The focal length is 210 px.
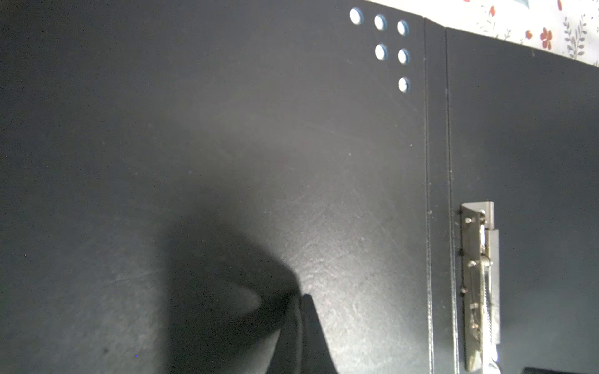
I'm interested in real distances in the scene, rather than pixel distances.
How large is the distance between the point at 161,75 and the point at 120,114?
0.02 m

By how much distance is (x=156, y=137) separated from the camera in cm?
8.2

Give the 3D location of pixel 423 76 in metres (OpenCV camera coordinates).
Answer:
(0.073, -0.061, 0.124)

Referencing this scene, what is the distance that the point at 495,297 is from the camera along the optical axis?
13.4cm

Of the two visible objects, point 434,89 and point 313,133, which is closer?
point 313,133

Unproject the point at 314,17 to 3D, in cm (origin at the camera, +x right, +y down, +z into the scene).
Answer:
(0.7, -7.8, 10.3)

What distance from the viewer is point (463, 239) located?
0.13 m

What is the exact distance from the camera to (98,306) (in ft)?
0.25

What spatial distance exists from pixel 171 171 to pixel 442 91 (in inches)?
6.03

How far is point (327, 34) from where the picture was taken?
10.5 centimetres

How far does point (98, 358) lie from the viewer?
75 millimetres

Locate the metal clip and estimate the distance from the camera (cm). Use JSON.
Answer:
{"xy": [479, 284], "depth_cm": 12.6}

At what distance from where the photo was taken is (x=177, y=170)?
84mm

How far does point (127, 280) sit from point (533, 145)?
0.26m

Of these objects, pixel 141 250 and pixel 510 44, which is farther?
pixel 510 44

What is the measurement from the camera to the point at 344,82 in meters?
0.11

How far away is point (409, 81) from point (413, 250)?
0.09 metres
